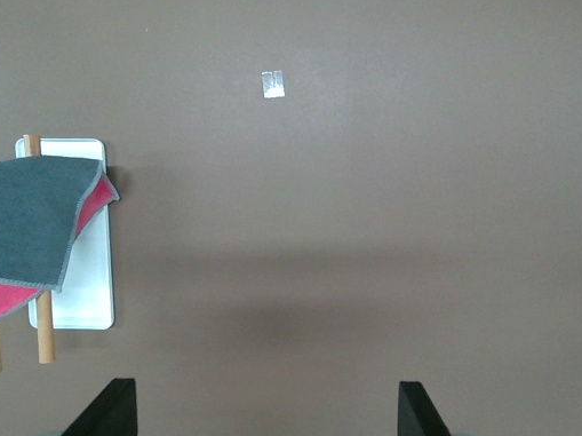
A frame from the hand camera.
In the gripper's frame, the small white tag at x=273, y=84 sits relative to its pointing line, up or down, at 19.3 centimetres up.
To be level with the small white tag at x=273, y=84, the gripper must still advance 38.3 centimetres.
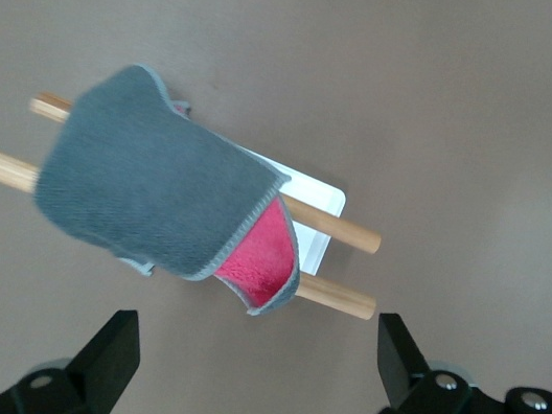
In the gripper's frame, the cloth at x=157, y=189 sits relative to its pointing line, up or down, at 4.4 centimetres up.
To be level with the cloth at x=157, y=189, the gripper must still advance 6.8 centimetres.
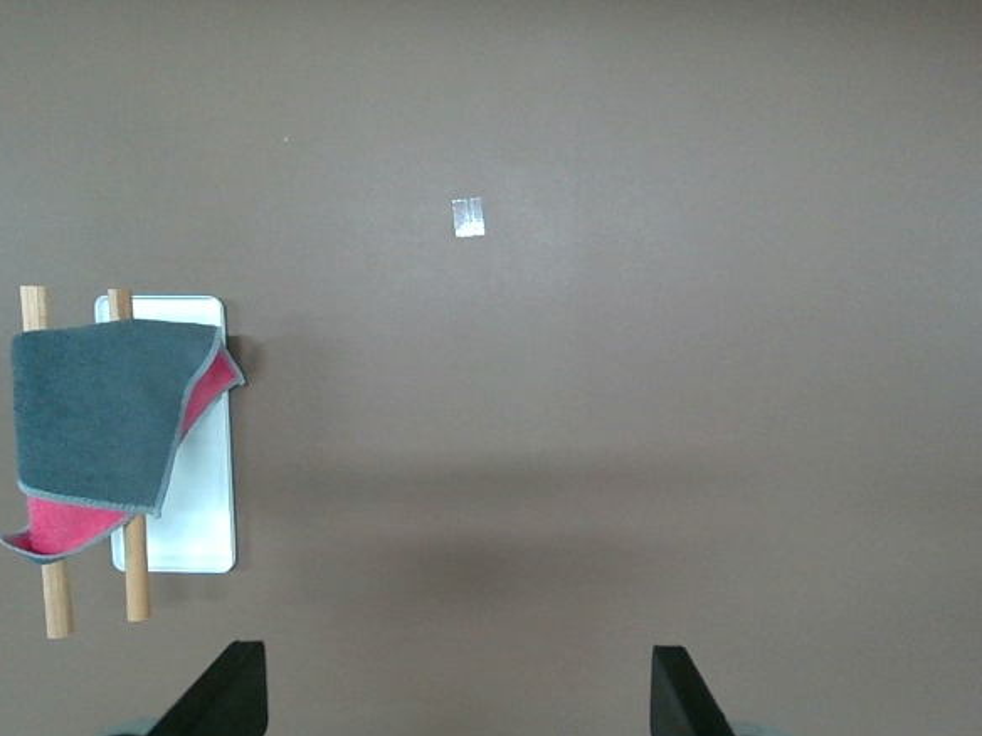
In the gripper's frame, the cloth at x=91, y=417 sits relative to its pointing line, up or down, at 3.4 centimetres up.
To be level with the cloth at x=91, y=417, the gripper must still advance 27.5 centimetres.
